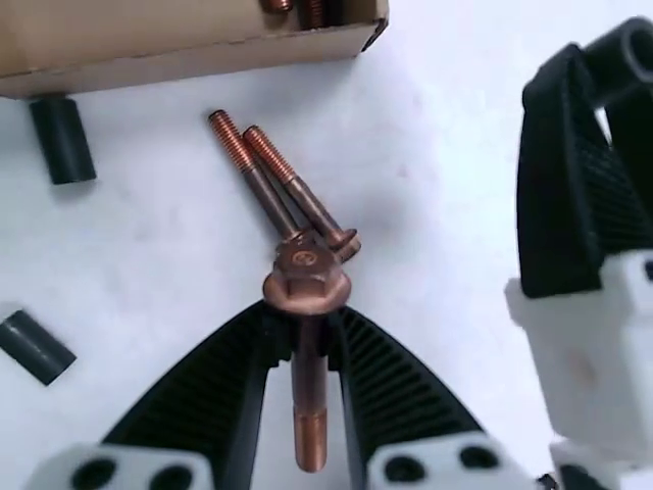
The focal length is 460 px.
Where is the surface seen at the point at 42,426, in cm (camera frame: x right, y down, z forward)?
(-13.7, 9.3, 23.1)

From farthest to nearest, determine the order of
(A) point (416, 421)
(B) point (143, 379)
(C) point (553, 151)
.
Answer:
(B) point (143, 379) > (C) point (553, 151) > (A) point (416, 421)

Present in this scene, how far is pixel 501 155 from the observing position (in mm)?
218

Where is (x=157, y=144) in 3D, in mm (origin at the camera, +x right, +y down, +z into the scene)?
(-70, -42, 204)

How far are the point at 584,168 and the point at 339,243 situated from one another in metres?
0.114

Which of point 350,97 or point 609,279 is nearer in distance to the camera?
point 609,279

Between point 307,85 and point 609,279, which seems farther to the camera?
point 307,85

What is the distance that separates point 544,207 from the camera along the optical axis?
0.368 feet

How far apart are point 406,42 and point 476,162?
0.063 m

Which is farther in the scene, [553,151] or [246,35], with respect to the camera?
[246,35]

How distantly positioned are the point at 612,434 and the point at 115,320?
20.0cm

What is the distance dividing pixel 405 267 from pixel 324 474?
0.122 m

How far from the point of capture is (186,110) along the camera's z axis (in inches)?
7.94

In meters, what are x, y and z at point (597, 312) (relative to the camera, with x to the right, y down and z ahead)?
(0.062, 0.016, 0.104)

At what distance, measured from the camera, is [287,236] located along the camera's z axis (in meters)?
0.208

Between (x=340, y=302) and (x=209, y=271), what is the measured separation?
11.5 cm

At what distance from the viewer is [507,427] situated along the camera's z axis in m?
0.255

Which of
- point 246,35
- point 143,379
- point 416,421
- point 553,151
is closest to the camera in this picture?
point 416,421

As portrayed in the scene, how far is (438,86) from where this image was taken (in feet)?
0.683

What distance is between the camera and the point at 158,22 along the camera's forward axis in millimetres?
192

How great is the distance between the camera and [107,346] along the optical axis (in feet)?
0.735

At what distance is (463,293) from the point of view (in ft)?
0.767

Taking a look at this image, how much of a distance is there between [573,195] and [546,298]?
0.087 feet
